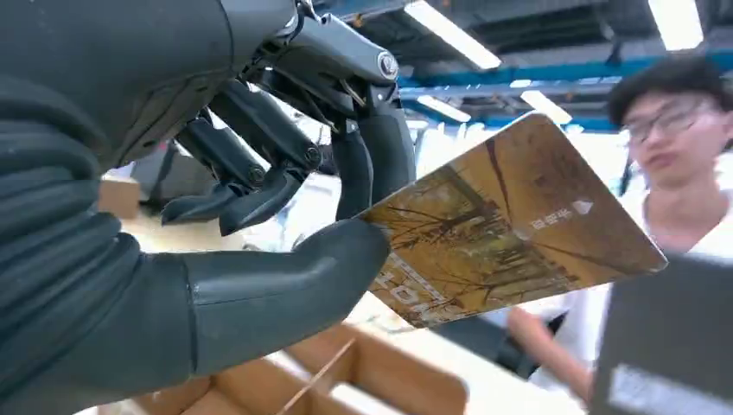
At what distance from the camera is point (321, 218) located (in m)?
0.836

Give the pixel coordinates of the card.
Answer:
(511,229)

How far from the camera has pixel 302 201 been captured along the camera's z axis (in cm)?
90.5
